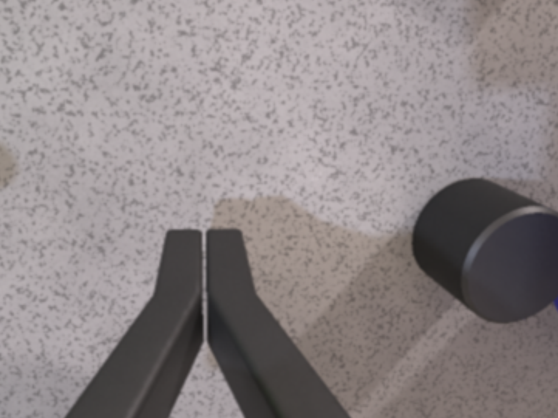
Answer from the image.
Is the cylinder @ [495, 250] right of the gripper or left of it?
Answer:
right
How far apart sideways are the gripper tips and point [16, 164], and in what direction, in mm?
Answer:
49 millimetres to the left
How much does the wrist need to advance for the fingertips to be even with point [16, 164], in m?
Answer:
0.02 metres
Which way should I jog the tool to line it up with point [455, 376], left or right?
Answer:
right
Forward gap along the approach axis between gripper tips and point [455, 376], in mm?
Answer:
16 millimetres
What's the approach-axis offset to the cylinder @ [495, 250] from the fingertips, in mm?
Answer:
8 millimetres
